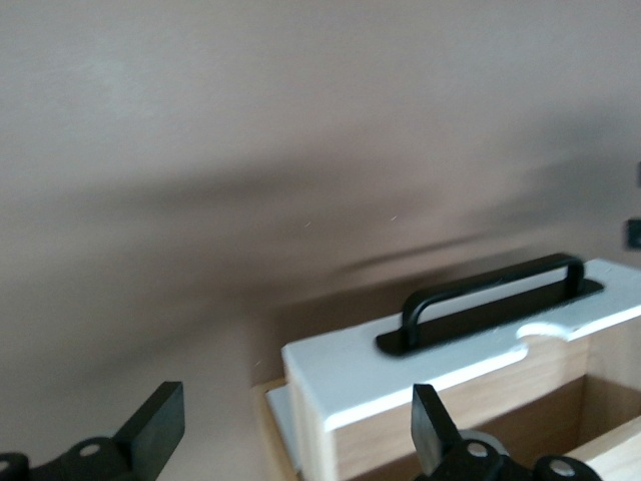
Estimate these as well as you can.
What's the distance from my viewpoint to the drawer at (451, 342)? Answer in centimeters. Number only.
27.4
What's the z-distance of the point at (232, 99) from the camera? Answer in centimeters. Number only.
31.8
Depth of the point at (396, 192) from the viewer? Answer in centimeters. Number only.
40.3
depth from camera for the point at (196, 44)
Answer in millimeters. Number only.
297
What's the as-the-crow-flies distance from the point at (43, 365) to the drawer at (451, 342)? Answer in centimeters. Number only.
32.6
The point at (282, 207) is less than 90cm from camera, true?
Yes.
